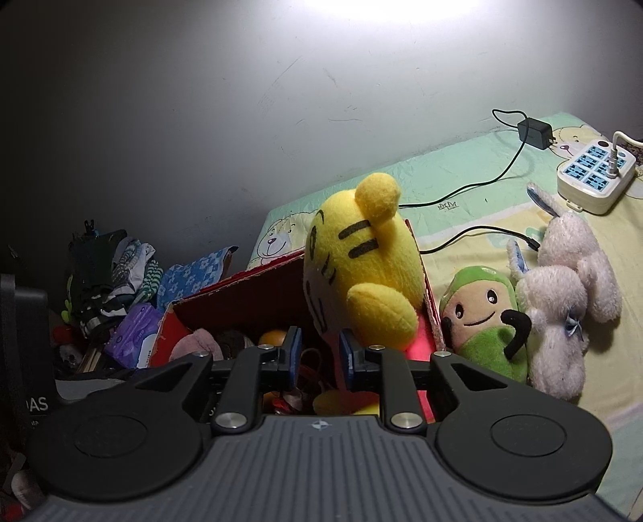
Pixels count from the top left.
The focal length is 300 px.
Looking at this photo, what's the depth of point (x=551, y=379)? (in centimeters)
16.8 cm
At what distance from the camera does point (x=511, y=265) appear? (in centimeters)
26.0 cm
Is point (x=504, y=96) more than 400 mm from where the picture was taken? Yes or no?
Yes
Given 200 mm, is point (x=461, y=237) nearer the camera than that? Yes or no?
No
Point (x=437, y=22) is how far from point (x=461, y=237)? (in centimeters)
41.7 cm
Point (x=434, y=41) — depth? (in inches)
16.9 in
